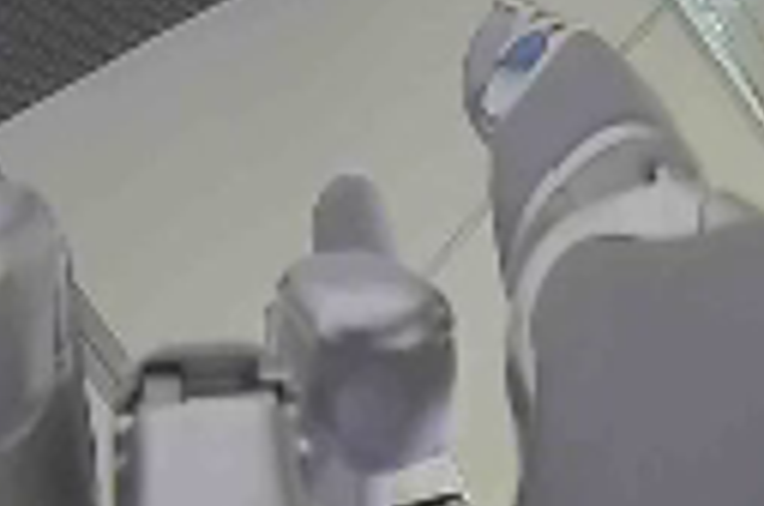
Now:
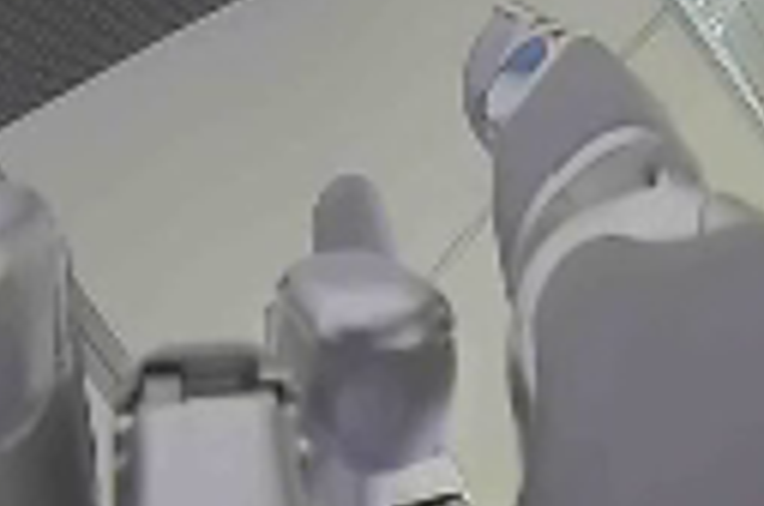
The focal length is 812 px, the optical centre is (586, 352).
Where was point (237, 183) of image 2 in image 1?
[234, 180]
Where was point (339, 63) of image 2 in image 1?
[336, 60]
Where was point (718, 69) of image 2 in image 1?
[717, 67]
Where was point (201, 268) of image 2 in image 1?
[198, 264]
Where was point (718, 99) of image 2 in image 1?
[715, 95]
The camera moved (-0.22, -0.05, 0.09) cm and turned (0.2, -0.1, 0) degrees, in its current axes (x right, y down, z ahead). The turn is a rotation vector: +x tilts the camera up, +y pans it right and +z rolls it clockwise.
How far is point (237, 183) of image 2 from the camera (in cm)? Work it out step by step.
Match in image 1: (234, 180)
Lens distortion: too large to triangulate
Depth by eye ≈ 103.4 cm
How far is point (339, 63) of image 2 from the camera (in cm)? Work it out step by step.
Match in image 1: (336, 60)
Lens distortion: too large to triangulate
Depth by eye ≈ 113.7 cm
